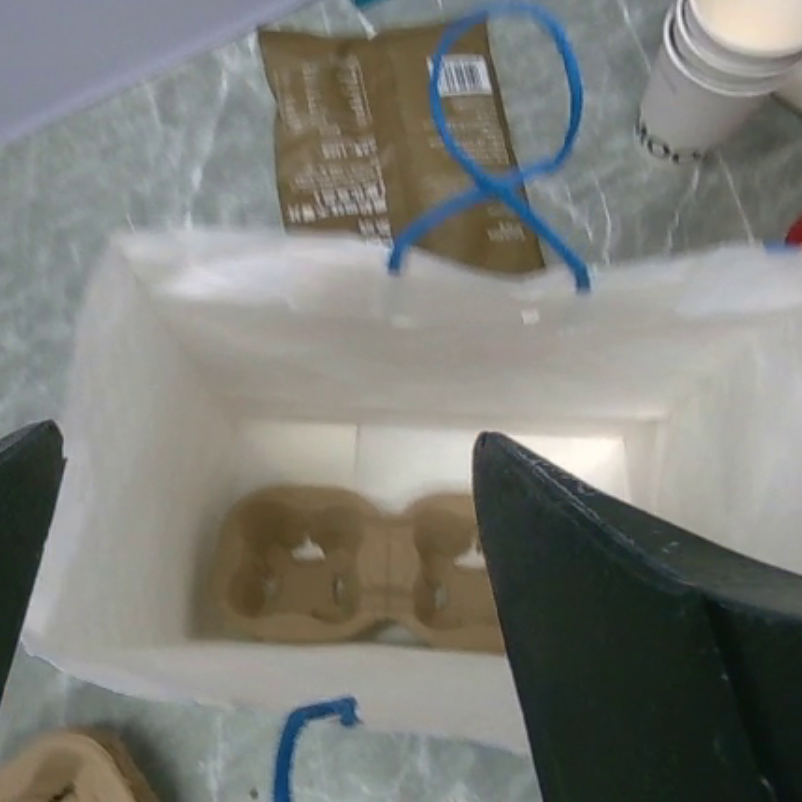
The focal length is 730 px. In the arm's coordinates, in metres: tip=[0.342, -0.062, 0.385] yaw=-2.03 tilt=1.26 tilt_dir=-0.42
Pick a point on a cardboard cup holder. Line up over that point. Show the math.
Cardboard cup holder: pixel (315, 567)
Spot straight below the gripper: (343, 581)
Gap right in the picture ~ -0.020 m
Gap up in the picture ~ 0.010 m
Picture right, in the arm's axes = (cos(yaw), sin(yaw)) = (cos(-2.03), sin(-2.03)) = (-0.443, -0.896)
Picture up, in the arm's axes = (-sin(yaw), cos(yaw)) = (0.896, -0.443)
Move = gap right * picture right + gap up * picture up = -0.020 * (-0.443, -0.896) + 0.010 * (0.896, -0.443) = (0.018, 0.013) m
Goal = tip + move = (0.342, -0.062) + (0.018, 0.013) = (0.360, -0.049) m
Length of the move = sqrt(0.018**2 + 0.013**2) = 0.022 m
Lined up before moving (within 0.02 m)? 0.022 >= 0.02, so no
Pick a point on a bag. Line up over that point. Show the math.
Bag: pixel (713, 389)
Spot straight below the gripper: (343, 581)
Gap right in the picture ~ 0.189 m
Gap up in the picture ~ 0.081 m
Picture right, in the arm's axes = (cos(yaw), sin(yaw)) = (cos(-2.03), sin(-2.03)) = (-0.443, -0.896)
Picture up, in the arm's axes = (-sin(yaw), cos(yaw)) = (0.896, -0.443)
Move = gap right * picture right + gap up * picture up = 0.189 * (-0.443, -0.896) + 0.081 * (0.896, -0.443) = (-0.011, -0.205) m
Goal = tip + move = (0.342, -0.062) + (-0.011, -0.205) = (0.331, -0.267) m
Length of the move = sqrt((-0.011)**2 + (-0.205)**2) = 0.205 m
Lined up before moving (within 0.02 m)? 0.205 >= 0.02, so no
